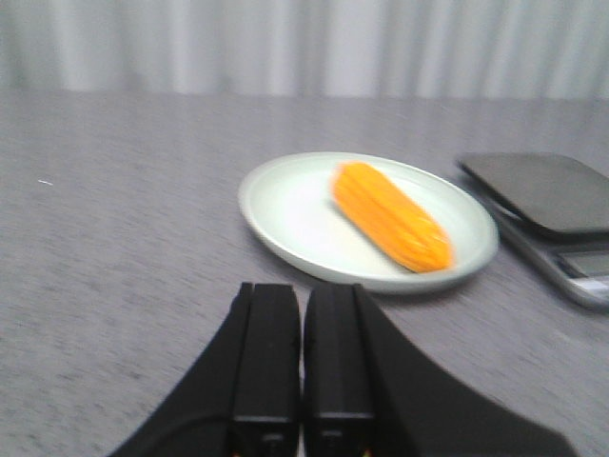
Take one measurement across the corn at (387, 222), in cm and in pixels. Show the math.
True span ≈ 4.3 cm
Edge pixels: (372, 241), (409, 199)
Span in pixels = √((409 − 372)² + (241 − 199)²) = 56 px
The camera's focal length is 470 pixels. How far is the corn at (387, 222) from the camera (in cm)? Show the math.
Distance = focal length × true span / span in pixels = 470 × 4.3 / 56 = 36.1 cm
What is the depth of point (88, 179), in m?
0.434
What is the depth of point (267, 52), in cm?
70.8
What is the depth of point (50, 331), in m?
0.268
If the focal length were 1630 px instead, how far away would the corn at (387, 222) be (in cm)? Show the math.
Distance = focal length × true span / span in pixels = 1630 × 4.3 / 56 = 125.2 cm
